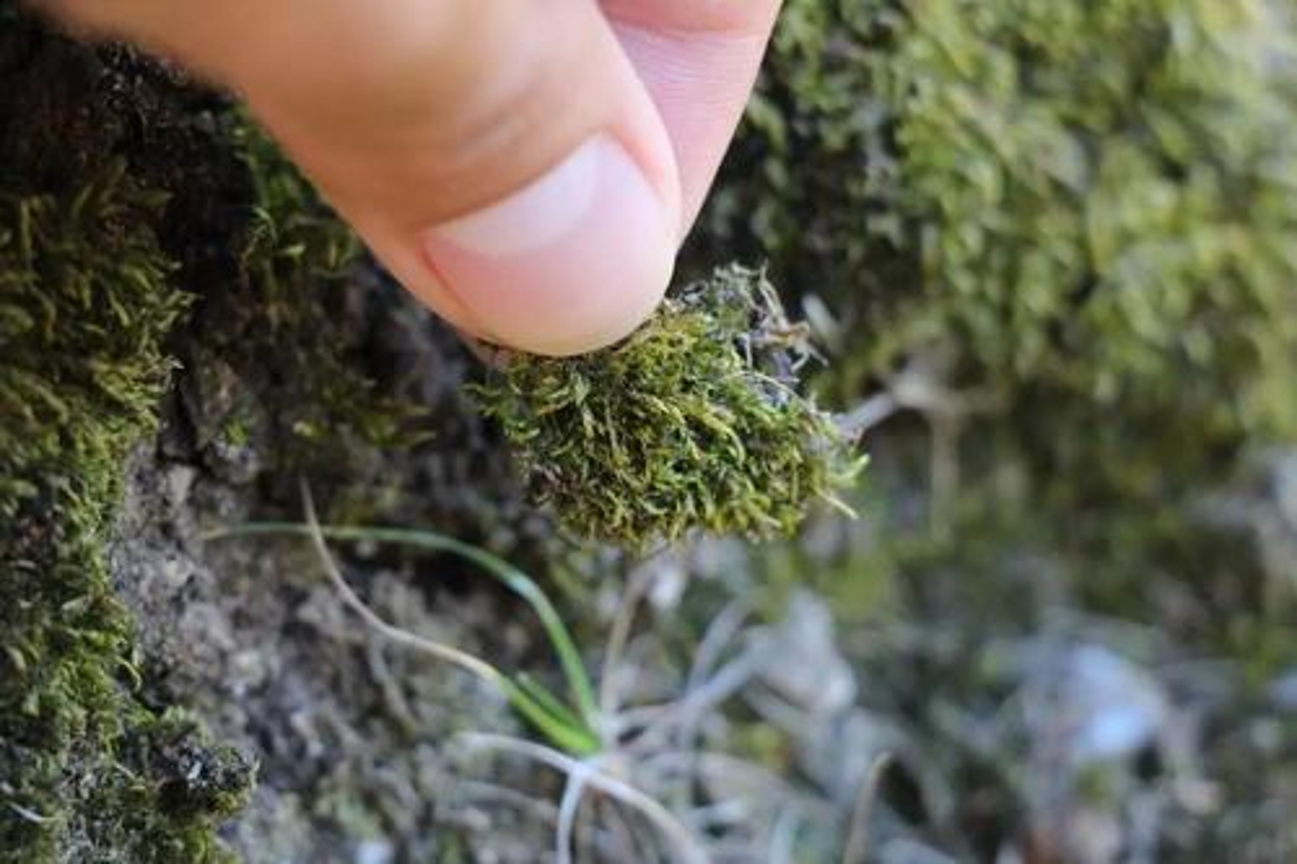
Estimate how far from the lens the clump of moss at (678, 424) is. No need to be exact.
16 cm.
I'm wondering how far the clump of moss at (678, 424) is from the surface at (193, 341). No need to be exact.
3 cm.
Please tell me the depth of the surface at (343, 304) as seen from the camera. No need to be exact.
18 cm.
Is the gap between the camera and the surface at (320, 714) smaller than 40 cm? Yes or no?
Yes.
How much distance separates the camera from the surface at (143, 476)? No need to be exact.
16 cm.
What's the camera's distance to the surface at (193, 341)? No need to be exact.
16 cm.
